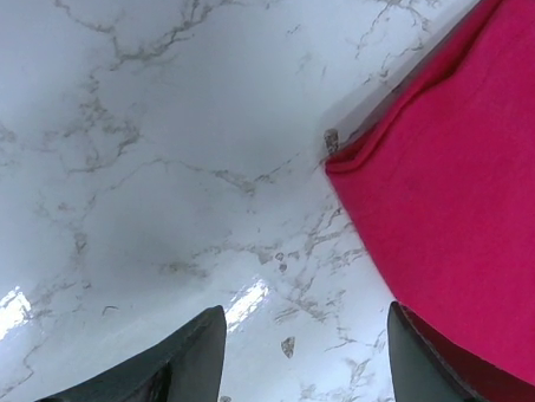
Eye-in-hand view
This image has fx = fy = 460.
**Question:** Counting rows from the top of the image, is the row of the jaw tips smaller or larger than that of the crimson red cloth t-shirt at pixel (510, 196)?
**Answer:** The row number is larger for the jaw tips.

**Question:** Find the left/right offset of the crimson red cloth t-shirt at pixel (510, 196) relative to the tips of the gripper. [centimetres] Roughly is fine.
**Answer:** About 10 centimetres to the right, I think.

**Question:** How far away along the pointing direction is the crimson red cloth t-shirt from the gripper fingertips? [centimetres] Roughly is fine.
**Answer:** 9 centimetres ahead.

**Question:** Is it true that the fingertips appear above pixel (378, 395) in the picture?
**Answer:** Yes.

